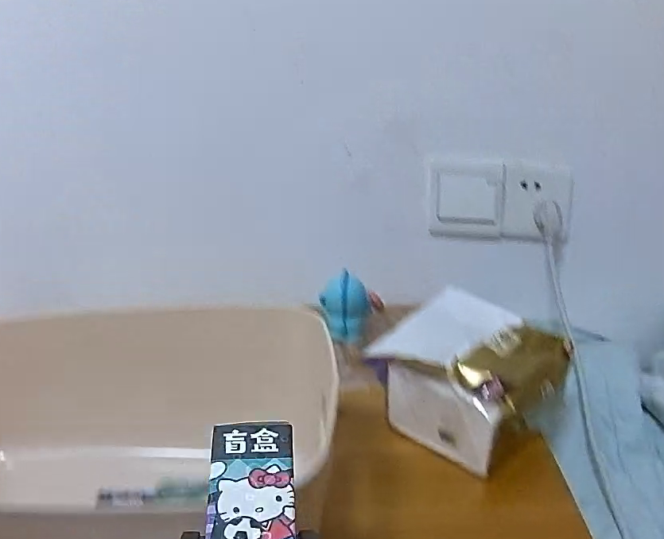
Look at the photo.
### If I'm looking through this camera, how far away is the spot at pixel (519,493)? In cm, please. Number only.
37.7

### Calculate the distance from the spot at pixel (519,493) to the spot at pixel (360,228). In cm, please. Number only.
37.1

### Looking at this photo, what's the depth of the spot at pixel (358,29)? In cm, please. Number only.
60.9

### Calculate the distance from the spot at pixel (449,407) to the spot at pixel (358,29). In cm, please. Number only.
41.4

